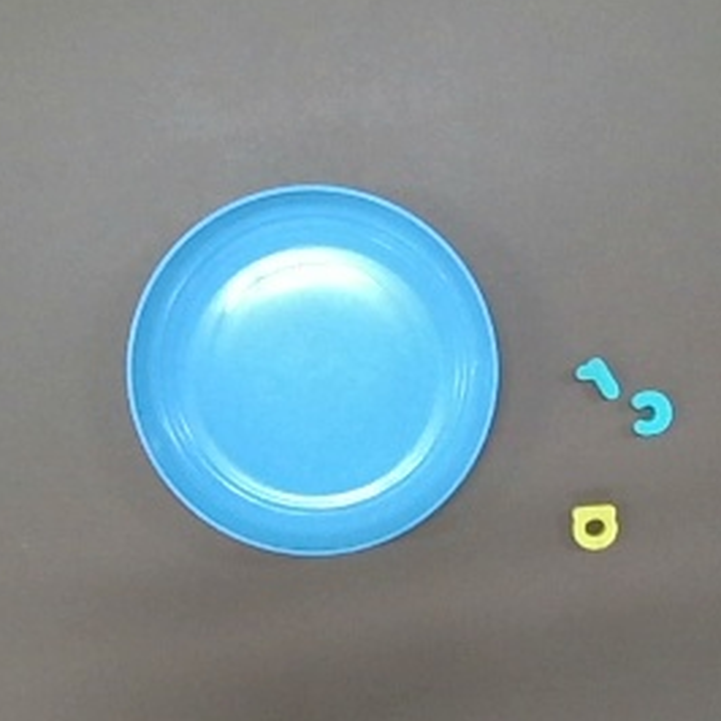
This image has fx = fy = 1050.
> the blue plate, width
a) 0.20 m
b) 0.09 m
a
